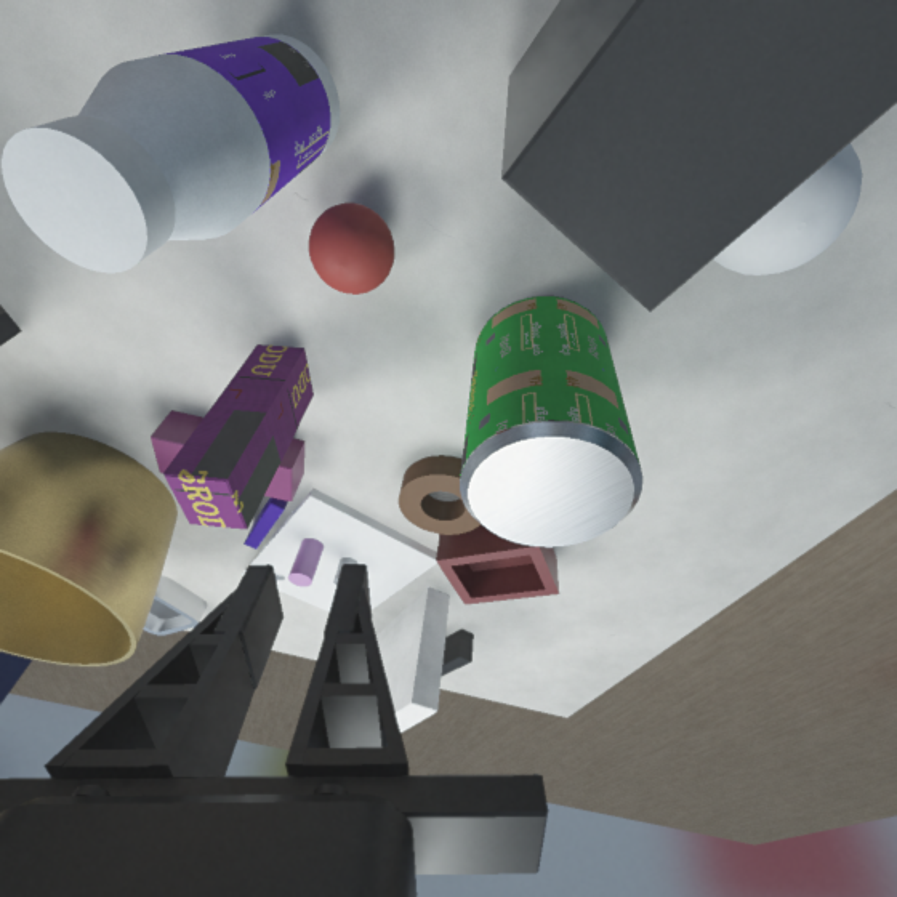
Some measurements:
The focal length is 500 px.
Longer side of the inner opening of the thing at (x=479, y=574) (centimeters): 6.2
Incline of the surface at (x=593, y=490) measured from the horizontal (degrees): 0
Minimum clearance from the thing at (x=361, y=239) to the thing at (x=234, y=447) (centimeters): 5.9
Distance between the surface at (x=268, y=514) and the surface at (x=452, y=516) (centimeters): 13.8
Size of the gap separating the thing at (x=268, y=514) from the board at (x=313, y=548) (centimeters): 0.9
